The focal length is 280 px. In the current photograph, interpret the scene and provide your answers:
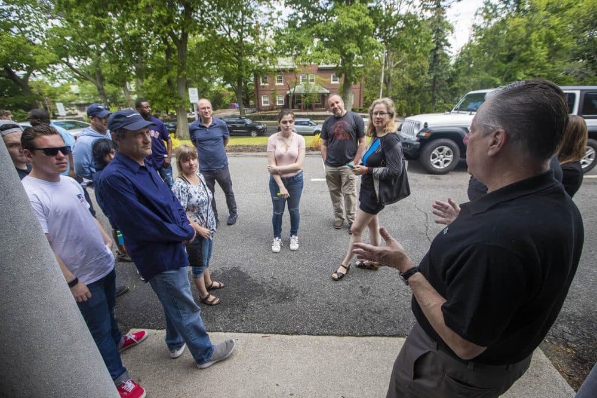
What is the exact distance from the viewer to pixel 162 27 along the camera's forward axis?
49.0 ft

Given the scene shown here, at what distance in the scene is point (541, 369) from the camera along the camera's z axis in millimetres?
2158

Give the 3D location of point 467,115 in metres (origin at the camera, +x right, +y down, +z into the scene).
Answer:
(4.70, -2.34, 7.92)

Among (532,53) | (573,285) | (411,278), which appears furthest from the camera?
(532,53)

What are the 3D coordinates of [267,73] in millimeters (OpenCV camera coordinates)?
(-3139, -12831, 29000)

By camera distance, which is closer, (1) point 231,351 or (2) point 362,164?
(1) point 231,351

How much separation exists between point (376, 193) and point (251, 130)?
19.9m

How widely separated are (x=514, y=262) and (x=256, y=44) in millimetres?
25796

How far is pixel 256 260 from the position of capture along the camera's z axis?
387cm

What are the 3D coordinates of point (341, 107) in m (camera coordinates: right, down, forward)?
(0.62, -1.33, 4.14)

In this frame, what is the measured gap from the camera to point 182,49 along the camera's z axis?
1684 centimetres

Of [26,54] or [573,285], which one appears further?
[26,54]

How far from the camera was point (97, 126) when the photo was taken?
4.10m

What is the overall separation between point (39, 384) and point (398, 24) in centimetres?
2611

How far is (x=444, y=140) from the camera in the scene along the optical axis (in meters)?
7.54

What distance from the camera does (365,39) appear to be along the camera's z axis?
19422 mm

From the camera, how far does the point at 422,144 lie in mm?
7840

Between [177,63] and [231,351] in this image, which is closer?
[231,351]

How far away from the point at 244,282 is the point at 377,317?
1553mm

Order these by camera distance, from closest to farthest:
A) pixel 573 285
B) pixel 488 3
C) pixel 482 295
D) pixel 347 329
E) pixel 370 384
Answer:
pixel 482 295 → pixel 370 384 → pixel 347 329 → pixel 573 285 → pixel 488 3

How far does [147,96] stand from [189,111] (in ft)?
94.9

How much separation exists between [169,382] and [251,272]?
1554mm

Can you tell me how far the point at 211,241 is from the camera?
2934 mm
